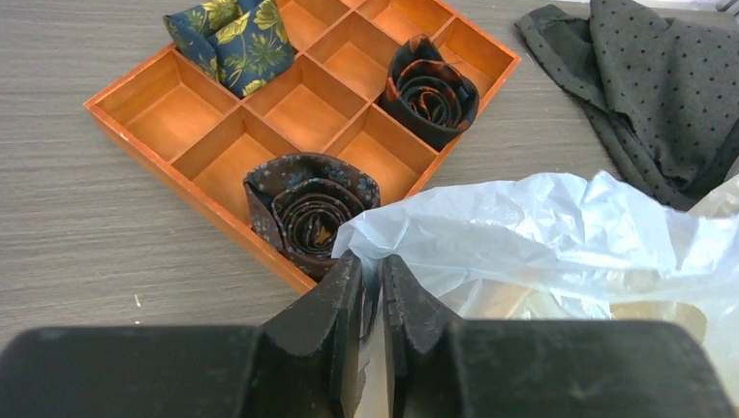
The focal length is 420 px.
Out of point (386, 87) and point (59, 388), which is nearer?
point (59, 388)

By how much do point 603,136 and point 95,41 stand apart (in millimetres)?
570

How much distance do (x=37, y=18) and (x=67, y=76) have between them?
0.250 feet

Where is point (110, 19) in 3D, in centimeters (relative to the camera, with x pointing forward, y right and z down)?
(43.7, -26.8, -19.6)

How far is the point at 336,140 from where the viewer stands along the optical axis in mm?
387

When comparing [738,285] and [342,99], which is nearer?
[738,285]

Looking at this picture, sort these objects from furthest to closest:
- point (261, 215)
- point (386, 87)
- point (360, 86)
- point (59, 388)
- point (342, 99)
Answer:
point (360, 86), point (342, 99), point (386, 87), point (261, 215), point (59, 388)

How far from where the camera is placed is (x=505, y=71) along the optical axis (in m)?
0.45

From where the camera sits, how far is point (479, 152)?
466mm

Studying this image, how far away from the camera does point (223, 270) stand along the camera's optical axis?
36.4cm

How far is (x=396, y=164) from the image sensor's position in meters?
0.43

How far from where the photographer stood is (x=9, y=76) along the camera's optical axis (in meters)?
0.39

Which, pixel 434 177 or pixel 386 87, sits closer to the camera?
pixel 386 87

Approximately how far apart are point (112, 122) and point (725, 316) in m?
0.41

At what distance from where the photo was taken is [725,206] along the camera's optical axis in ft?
1.24

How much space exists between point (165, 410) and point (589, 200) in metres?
0.14

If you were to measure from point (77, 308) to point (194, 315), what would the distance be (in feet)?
0.29

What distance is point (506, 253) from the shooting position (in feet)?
0.45

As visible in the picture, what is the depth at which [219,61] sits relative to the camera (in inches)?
14.42

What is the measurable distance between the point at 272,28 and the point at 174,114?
12.9cm

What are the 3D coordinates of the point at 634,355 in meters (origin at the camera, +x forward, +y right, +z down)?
(0.033, 0.021, 0.012)

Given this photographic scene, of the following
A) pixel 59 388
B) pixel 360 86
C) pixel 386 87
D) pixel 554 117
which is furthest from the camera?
pixel 554 117

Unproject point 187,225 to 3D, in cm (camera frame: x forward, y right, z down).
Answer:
(37.3, -16.1, 1.5)
